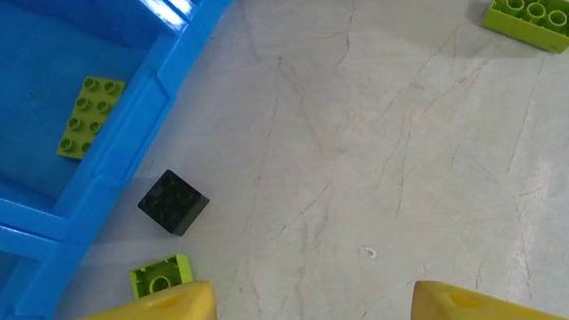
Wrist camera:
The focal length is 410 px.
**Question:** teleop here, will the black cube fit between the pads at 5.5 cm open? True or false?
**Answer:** True

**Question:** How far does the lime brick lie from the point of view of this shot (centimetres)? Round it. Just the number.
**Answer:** 30

